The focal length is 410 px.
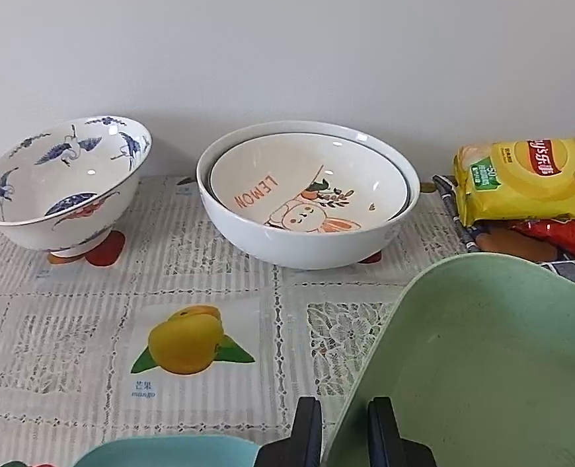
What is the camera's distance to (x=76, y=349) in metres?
0.275

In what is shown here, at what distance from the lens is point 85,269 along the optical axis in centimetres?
34.2

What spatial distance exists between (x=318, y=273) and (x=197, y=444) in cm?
18.8

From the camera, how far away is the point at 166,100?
419 millimetres

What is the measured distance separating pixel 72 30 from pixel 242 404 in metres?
0.405

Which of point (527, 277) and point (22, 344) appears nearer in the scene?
point (527, 277)

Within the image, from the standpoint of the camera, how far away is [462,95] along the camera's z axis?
0.442 metres

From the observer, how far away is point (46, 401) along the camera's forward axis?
0.785 feet

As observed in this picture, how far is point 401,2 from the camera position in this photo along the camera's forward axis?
0.374 meters

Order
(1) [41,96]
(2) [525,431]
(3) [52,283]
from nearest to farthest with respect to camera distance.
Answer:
(2) [525,431]
(3) [52,283]
(1) [41,96]

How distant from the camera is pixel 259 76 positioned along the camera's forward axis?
417 millimetres

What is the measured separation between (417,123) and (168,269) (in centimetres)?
32.6

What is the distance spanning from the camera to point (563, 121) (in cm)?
46.2

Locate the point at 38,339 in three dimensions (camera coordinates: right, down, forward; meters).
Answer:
(-0.206, 0.074, 0.280)

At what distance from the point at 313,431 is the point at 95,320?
0.862 feet

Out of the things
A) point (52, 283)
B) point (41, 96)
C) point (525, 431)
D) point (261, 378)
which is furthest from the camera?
point (41, 96)

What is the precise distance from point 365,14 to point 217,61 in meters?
0.160

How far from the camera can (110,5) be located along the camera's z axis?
345mm

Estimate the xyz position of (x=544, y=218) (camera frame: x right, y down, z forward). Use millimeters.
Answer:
(266, -26, 367)

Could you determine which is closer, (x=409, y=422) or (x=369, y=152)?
(x=409, y=422)

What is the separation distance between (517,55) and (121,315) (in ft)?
1.664

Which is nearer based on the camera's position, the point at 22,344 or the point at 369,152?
the point at 22,344

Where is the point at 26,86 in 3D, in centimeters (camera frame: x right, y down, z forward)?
(-30.1, -18.2, 37.5)
